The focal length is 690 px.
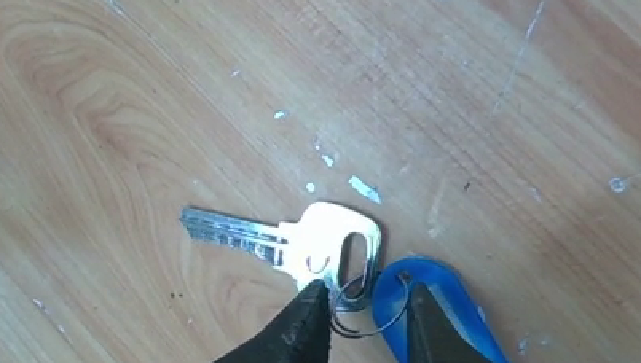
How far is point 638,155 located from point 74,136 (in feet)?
0.454

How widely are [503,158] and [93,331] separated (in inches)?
4.77

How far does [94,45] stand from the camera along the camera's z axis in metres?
0.180

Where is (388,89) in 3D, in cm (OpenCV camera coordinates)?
(1.5, -2.0, 15.0)

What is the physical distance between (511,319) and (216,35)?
0.308 feet

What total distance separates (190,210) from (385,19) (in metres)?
0.068

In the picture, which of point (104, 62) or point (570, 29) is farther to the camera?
point (104, 62)

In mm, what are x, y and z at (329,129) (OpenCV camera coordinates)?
(2, -12, 157)

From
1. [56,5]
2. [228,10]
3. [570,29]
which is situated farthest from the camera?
[56,5]

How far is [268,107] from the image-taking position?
0.162m

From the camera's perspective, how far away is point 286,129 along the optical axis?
161mm

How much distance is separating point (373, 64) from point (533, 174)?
0.042 m

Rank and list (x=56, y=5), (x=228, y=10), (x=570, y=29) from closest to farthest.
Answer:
(x=570, y=29) < (x=228, y=10) < (x=56, y=5)

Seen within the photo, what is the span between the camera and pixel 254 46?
0.162 metres

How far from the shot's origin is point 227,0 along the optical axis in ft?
0.536

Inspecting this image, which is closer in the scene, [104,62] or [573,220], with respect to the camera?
[573,220]

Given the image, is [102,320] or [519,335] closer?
[519,335]

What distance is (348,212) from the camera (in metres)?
0.156

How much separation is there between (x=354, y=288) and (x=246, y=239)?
30 millimetres

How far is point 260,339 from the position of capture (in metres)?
0.108

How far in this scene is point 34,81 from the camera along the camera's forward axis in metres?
0.190

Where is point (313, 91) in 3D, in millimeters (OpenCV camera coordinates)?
(-1, -20, 157)

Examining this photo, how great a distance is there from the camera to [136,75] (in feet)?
0.578
